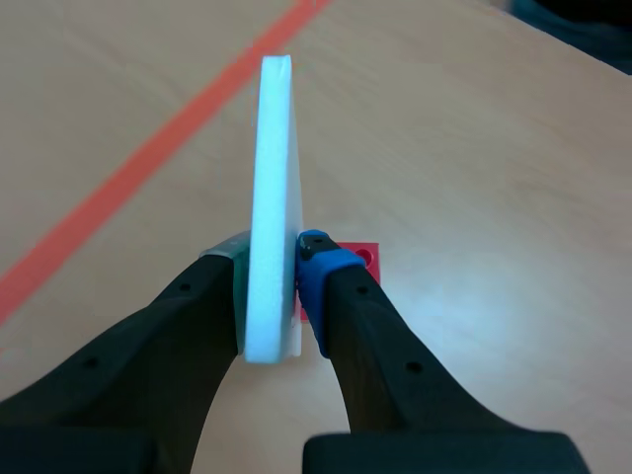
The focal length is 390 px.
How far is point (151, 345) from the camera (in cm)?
6.8
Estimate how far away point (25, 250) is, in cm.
21.4
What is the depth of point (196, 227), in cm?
23.3
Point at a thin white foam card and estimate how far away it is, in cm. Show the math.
Pixel: (272, 147)
Edges: (271, 363), (276, 57)
Apparent span = √((276 − 271)² + (363 − 57)²) = 306 px
Physical span ≈ 7.8 cm
Depth = focal length × physical span / apparent span = 390 × 7.8 / 306 = 9.9 cm
